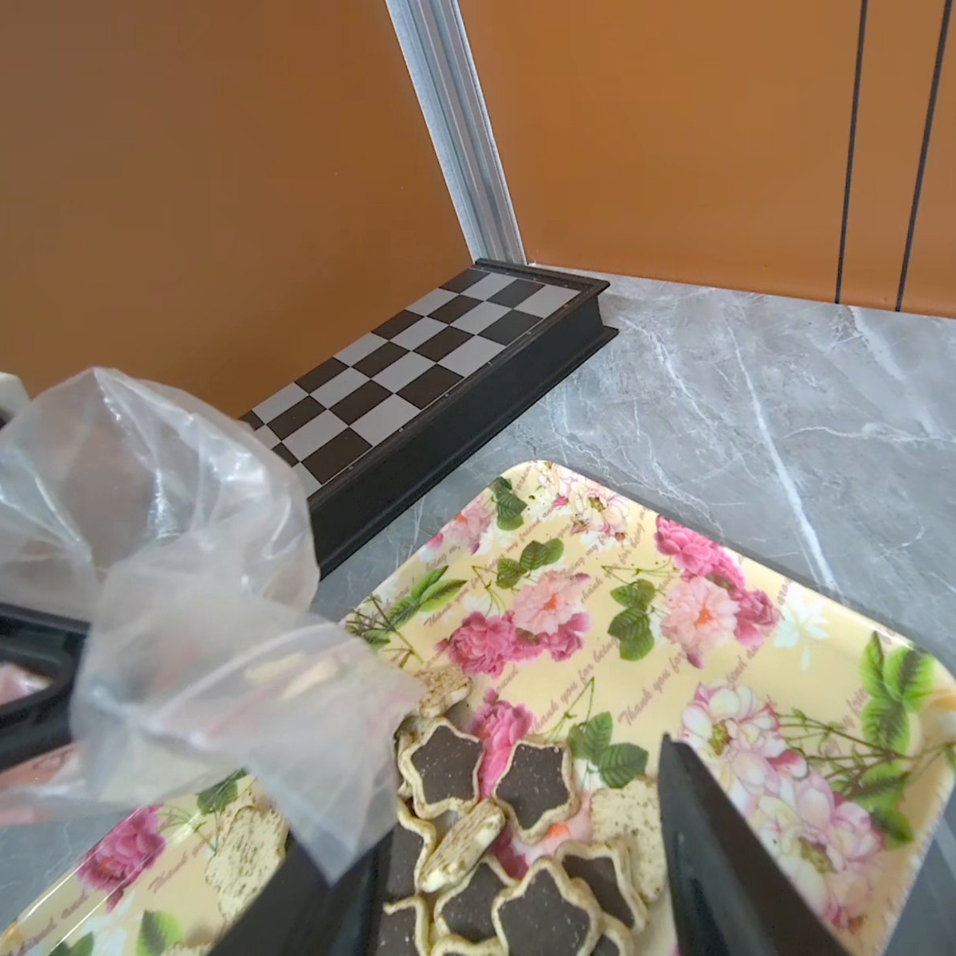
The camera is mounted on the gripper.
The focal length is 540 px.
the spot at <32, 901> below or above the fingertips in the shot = below
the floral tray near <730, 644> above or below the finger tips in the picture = above
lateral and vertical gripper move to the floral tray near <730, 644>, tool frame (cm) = 7.7 to the right / 6.2 down
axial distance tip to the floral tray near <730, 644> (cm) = 9.5
